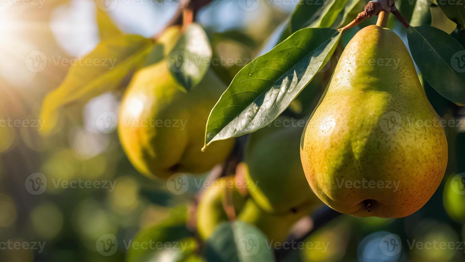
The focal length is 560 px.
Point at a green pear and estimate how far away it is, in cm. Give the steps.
Location: (374, 132)
Opposite edges: (374, 26), (374, 215)
Apparent span = 215 - 26 = 189 px
Real span ≈ 9.4 cm
Distance = focal length · real span / apparent span = 560 · 9.4 / 189 = 27.9 cm
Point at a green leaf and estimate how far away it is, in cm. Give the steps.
Location: (270, 84)
Opposite edges: (203, 149), (335, 30)
Apparent span = √((335 - 203)² + (149 - 30)²) = 178 px
Real span ≈ 9.6 cm
Distance = focal length · real span / apparent span = 560 · 9.6 / 178 = 30.2 cm
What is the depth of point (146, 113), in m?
0.412
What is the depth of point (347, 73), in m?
0.304
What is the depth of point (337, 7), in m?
0.336
